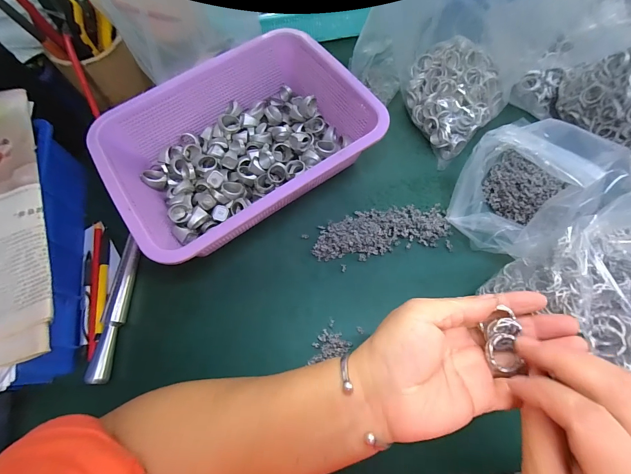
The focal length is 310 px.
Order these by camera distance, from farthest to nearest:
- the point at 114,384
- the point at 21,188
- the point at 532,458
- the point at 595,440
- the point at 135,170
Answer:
the point at 135,170 → the point at 114,384 → the point at 21,188 → the point at 532,458 → the point at 595,440

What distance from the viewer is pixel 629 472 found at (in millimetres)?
132

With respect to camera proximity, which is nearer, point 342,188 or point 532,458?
point 532,458

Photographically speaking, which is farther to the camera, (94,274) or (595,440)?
(94,274)

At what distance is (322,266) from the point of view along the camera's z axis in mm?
376

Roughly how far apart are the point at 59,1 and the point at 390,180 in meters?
0.435

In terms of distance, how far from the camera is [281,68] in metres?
0.438

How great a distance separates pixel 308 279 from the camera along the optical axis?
0.372 meters

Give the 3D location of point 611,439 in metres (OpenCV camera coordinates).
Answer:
(0.131, 0.089, 0.138)

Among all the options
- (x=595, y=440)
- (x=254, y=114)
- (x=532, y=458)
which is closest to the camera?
(x=595, y=440)

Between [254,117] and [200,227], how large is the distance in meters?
0.167

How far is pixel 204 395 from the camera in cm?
21.8

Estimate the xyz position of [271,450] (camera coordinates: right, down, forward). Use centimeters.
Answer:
(-2.6, 12.7, 18.7)

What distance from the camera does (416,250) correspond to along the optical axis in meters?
0.379

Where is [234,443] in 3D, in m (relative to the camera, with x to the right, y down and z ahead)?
(-0.049, 0.126, 0.191)

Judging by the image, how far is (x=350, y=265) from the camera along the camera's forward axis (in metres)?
0.375

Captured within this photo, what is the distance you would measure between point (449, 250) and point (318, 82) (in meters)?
0.278

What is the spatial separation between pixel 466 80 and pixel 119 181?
17.65 inches

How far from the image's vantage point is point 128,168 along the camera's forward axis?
37.5 centimetres

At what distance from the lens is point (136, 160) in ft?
1.296

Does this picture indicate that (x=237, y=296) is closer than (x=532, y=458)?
No

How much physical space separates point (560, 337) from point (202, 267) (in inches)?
13.35

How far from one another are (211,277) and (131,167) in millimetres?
165
